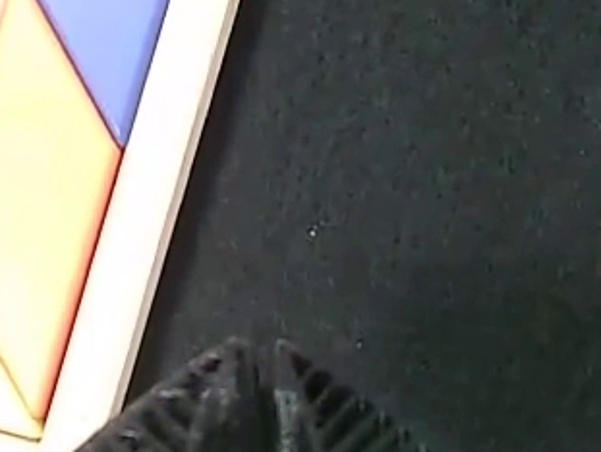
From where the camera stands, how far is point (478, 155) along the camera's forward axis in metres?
0.159

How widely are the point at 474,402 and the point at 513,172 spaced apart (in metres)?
0.043

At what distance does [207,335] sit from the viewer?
0.519 feet

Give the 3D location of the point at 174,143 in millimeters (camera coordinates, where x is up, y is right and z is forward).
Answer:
(15, -22, 158)

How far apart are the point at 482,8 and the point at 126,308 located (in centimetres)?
8.5

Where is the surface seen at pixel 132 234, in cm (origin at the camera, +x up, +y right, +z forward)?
(-0.2, -3.0, 15.7)

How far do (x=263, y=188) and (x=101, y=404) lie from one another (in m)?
0.048

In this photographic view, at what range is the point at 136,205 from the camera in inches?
6.21

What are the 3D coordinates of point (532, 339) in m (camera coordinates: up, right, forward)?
(-0.021, 0.042, 0.156)

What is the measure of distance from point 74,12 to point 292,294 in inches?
2.51

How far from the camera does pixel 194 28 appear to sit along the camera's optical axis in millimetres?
160

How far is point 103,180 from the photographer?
15.9 cm

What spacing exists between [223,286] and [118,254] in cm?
1.9

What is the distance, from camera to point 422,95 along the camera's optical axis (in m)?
0.160

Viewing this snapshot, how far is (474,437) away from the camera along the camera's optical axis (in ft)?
0.507

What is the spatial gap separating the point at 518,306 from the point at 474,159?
0.028 m

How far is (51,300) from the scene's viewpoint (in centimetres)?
15.7

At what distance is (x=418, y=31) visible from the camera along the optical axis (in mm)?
161
